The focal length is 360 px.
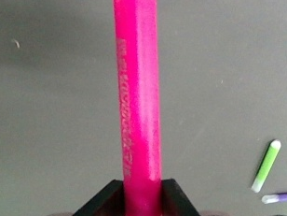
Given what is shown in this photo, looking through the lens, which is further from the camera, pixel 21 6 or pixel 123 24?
pixel 21 6

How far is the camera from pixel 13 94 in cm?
33.3

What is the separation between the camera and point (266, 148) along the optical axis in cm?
59.2

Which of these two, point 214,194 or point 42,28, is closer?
point 42,28

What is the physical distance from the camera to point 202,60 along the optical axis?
1.287 feet

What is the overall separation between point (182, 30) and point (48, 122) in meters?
0.162

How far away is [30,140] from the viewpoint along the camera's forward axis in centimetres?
38.0

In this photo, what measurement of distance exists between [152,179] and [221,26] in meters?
0.267

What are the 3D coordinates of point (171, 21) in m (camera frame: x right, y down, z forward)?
(0.027, -0.083, 0.340)

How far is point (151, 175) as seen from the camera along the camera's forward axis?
138mm

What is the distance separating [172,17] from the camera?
336 mm

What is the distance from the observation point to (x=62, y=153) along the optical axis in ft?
1.354

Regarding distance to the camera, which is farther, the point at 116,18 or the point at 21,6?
the point at 21,6

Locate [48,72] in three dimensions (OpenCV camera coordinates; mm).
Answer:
(-85, -32, 330)

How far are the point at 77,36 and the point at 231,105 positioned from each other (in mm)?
242

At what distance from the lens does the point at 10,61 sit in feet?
1.011

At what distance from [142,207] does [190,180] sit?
1.400 ft

